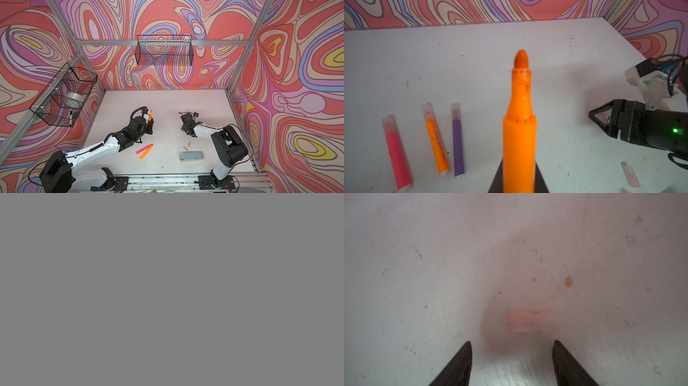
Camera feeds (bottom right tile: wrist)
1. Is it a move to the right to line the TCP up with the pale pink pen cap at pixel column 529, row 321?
Yes
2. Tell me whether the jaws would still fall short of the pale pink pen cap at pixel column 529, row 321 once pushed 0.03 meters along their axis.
No
